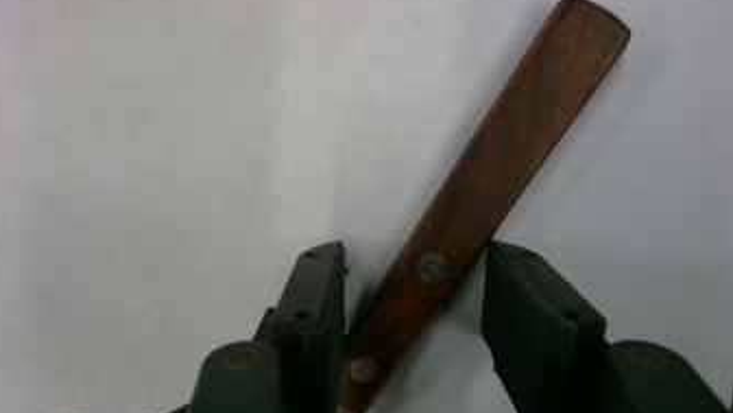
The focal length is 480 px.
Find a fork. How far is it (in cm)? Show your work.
Position in the image: (494, 182)
Edge pixels: (435, 197), (492, 235)
Span in the image = √((492 − 435)² + (235 − 197)²) = 69 px
Physical span ≈ 1.5 cm
Distance from the camera = focal length × physical span ÷ span in the image = 480 × 1.5 ÷ 69 = 10.4 cm
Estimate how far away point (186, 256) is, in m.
0.11
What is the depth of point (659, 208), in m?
0.11
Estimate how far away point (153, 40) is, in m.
0.11
